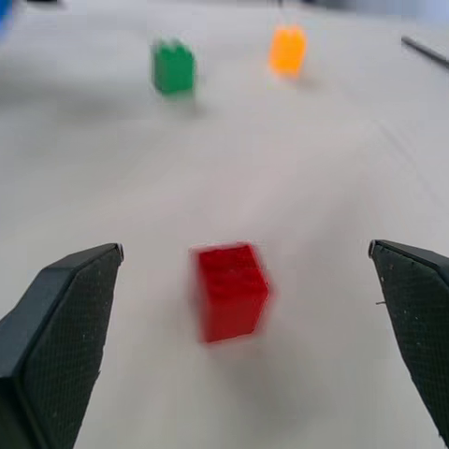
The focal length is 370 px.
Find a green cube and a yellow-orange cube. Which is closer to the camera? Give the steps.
Green cube: at (173, 70), depth ≈ 34.2 cm
Yellow-orange cube: at (287, 51), depth ≈ 42.0 cm
Comparison: 34.2 < 42.0
Closer: green cube
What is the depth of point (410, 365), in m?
0.08
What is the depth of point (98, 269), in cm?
8.5
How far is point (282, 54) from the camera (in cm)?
42.2
